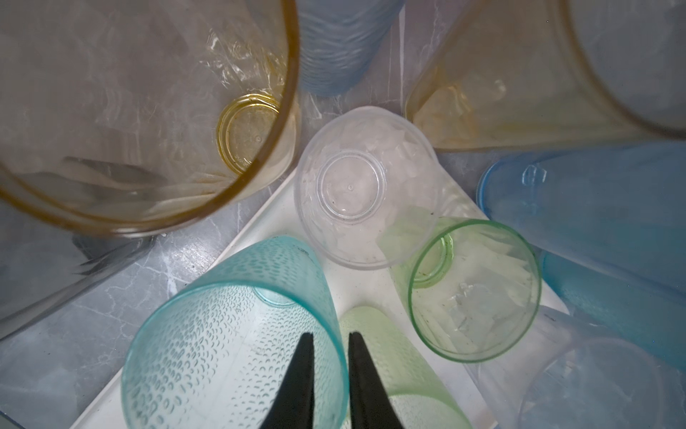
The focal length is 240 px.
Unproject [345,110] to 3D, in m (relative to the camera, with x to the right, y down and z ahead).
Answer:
(0.009, -0.072, 0.193)

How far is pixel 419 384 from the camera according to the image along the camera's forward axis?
0.112 m

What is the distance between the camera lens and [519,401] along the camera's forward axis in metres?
0.123

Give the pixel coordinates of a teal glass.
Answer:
(222, 334)

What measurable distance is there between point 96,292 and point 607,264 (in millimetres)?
335

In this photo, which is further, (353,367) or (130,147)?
(130,147)

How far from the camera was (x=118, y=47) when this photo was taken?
0.177 metres

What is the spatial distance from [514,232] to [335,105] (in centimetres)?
14.5

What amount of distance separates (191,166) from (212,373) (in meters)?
0.138

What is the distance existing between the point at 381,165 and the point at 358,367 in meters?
0.146

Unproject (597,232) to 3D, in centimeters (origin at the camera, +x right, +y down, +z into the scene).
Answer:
(12.3, 1.1, 11.3)

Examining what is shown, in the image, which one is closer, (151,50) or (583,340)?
(583,340)

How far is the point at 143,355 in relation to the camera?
87 mm

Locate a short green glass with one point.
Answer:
(475, 289)

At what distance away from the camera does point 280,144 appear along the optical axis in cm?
6.1

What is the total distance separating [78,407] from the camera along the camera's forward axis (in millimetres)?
201

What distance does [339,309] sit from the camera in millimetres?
205

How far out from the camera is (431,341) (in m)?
0.133

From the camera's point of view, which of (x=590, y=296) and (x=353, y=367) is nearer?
(x=353, y=367)
